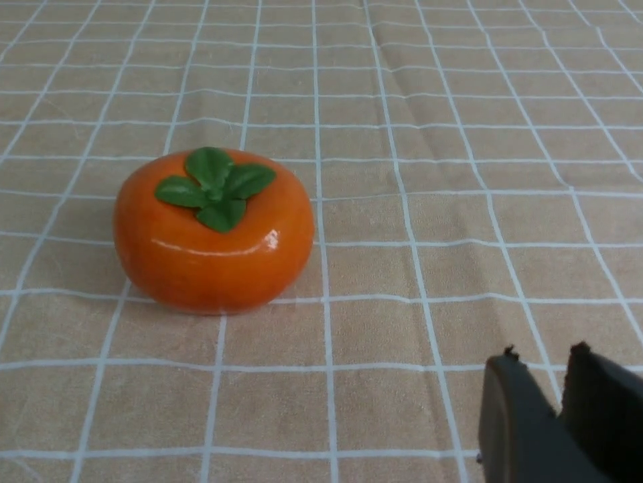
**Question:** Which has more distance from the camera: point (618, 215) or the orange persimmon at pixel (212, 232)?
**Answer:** Point (618, 215), it's more distant.

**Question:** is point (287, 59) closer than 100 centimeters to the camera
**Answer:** Yes.

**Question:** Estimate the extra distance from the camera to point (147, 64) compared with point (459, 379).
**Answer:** 20.9 centimeters farther.

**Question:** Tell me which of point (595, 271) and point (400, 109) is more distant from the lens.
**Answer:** Point (400, 109) is more distant.

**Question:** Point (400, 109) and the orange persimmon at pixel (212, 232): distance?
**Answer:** The distance is about 22.6 centimeters.

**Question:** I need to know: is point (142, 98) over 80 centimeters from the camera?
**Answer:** No.

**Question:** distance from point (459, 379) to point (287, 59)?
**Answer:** Roughly 31.2 centimeters in a straight line.

